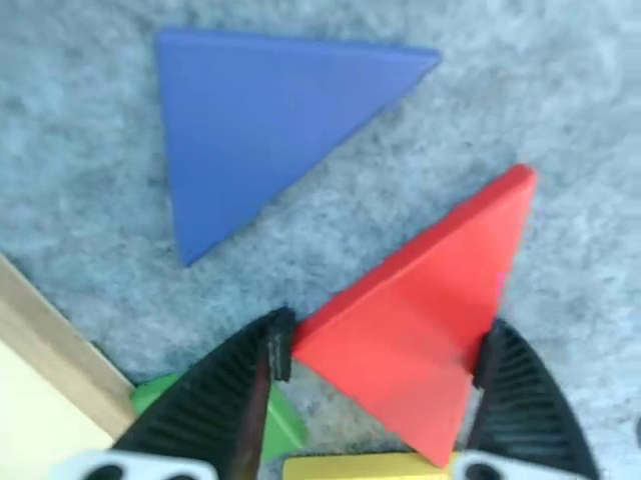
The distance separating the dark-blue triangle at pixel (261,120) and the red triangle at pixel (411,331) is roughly 59 millimetres.
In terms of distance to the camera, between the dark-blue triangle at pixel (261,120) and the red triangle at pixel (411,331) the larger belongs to the red triangle.
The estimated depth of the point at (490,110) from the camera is 89 millimetres.
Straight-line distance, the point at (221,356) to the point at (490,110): 74 millimetres.
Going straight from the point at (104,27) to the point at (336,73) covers 42 millimetres.
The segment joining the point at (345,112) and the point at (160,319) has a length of 71 millimetres.
